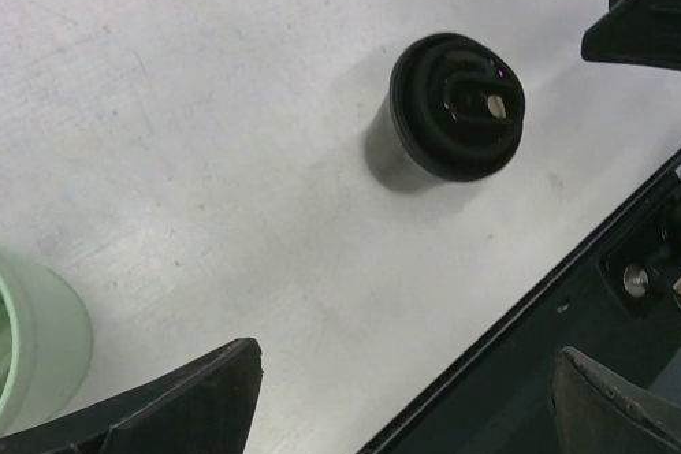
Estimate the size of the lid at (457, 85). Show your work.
Actual size: about 8.3 cm
Opposite edges: (457, 34), (457, 179)
Size in pixels = 179 - 34 = 145 px
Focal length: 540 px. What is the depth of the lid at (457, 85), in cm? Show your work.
Depth = focal length * actual size / size in pixels = 540 * 8.3 / 145 = 30.9 cm
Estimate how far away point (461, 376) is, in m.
0.415
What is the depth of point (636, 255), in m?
0.495
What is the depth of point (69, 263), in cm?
31.2
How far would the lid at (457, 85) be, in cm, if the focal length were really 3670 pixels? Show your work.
Depth = focal length * actual size / size in pixels = 3670 * 8.3 / 145 = 210.1 cm
